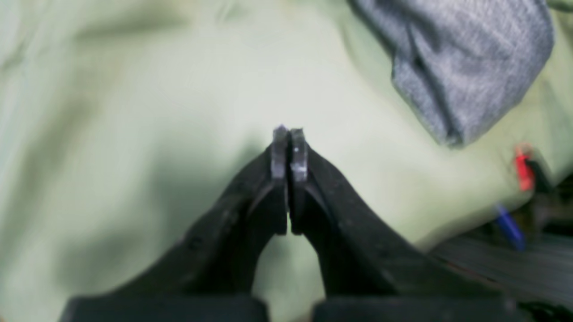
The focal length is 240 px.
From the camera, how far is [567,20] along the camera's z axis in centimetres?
25.4

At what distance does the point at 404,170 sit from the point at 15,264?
0.274 m

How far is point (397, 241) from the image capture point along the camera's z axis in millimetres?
62

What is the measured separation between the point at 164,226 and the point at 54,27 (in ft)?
0.482

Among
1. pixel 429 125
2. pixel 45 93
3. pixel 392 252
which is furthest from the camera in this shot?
pixel 429 125

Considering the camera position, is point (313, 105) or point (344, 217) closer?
point (344, 217)

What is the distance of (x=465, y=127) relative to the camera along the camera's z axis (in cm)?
20.0

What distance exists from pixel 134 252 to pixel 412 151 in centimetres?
21.9

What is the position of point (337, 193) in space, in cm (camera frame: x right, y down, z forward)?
(1.5, 1.0, 7.9)

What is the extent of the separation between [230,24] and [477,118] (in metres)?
0.211

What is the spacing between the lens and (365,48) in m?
0.201

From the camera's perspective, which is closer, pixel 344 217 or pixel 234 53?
pixel 344 217

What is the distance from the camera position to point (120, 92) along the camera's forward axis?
161 mm

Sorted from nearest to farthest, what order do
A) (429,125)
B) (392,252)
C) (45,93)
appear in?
(392,252) < (45,93) < (429,125)

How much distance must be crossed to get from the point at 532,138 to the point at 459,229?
0.403ft

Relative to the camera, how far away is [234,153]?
17.2 centimetres

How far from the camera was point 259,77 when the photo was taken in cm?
18.1

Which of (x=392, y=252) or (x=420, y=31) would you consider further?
(x=420, y=31)

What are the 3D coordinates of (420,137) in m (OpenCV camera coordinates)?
(0.110, -0.022, 0.207)

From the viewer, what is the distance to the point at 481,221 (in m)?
0.217

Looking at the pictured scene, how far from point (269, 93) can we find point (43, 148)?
14.9 centimetres

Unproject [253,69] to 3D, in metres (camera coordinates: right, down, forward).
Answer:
(-0.028, -0.069, 0.180)

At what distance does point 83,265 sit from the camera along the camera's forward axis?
0.493 feet
